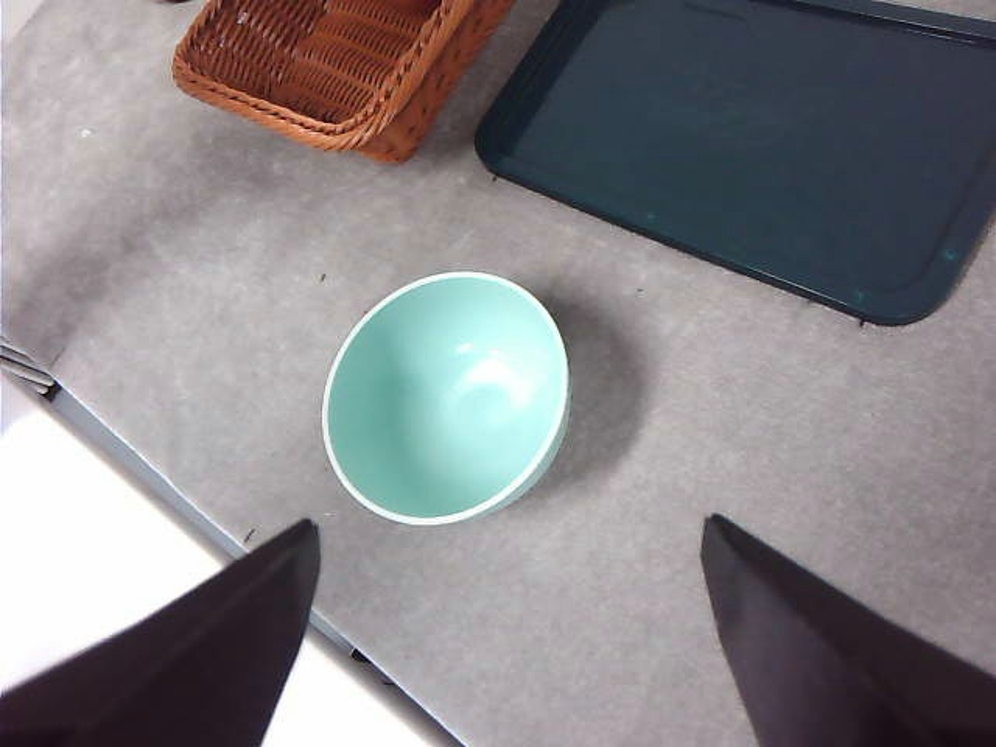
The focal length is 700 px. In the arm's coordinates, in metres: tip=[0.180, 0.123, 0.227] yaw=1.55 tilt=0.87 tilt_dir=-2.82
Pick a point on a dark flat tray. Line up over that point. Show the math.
Dark flat tray: pixel (747, 142)
Spot straight below the gripper: (687, 635)
Offset right in the image ≈ 0.056 m
Offset up in the image ≈ 0.237 m
Image right, in the arm's axes = (cos(yaw), sin(yaw)) = (cos(1.55), sin(1.55)) = (0.021, 1.000)
Image up, in the arm's axes = (-sin(yaw), cos(yaw)) = (-1.000, 0.021)
Move = offset right · image right + offset up · image up = 0.056 · (0.021, 1.000) + 0.237 · (-1.000, 0.021) = (-0.236, 0.061) m
New position = tip + move = (0.180, 0.123) + (-0.236, 0.061) = (-0.056, 0.184) m
Distance to move = √((-0.236)² + 0.061²) = 0.244 m
Lined up before moving (within 0.02 m)? 0.244 ≥ 0.02, so no
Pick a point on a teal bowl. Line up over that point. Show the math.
Teal bowl: pixel (444, 396)
Spot straight below the gripper: (687, 635)
Offset right in the image ≈ -0.110 m
Offset up in the image ≈ 0.117 m
Image right, in the arm's axes = (cos(yaw), sin(yaw)) = (cos(1.55), sin(1.55)) = (0.021, 1.000)
Image up, in the arm's axes = (-sin(yaw), cos(yaw)) = (-1.000, 0.021)
Move = offset right · image right + offset up · image up = -0.110 · (0.021, 1.000) + 0.117 · (-1.000, 0.021) = (-0.119, -0.108) m
New position = tip + move = (0.180, 0.123) + (-0.119, -0.108) = (0.061, 0.015) m
Distance to move = √((-0.119)² + (-0.108)²) = 0.161 m
Lined up before moving (within 0.02 m)? 0.161 ≥ 0.02, so no
